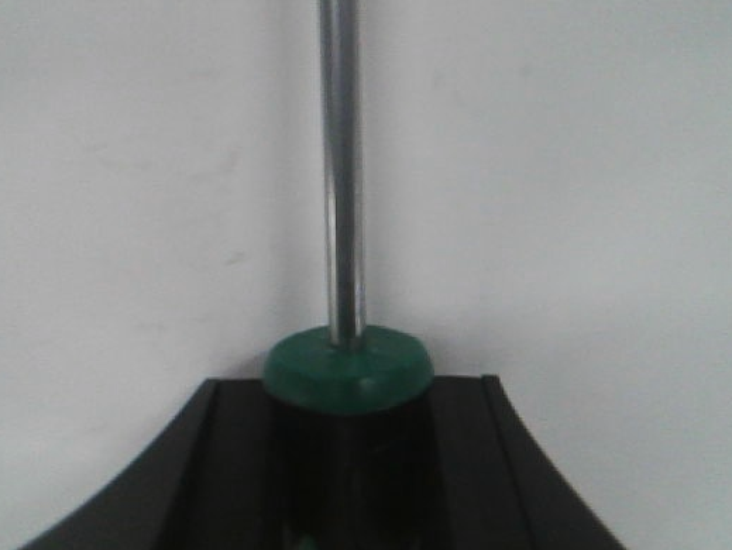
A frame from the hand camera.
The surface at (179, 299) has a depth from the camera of 12.5 cm.
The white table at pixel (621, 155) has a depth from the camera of 12.6 cm.
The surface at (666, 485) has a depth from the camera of 14.3 cm.
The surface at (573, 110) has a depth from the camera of 12.4 cm.
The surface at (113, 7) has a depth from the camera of 11.0 cm.
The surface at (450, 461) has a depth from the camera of 8.6 cm.
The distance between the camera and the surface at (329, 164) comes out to 10.6 cm.
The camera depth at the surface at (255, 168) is 12.0 cm.
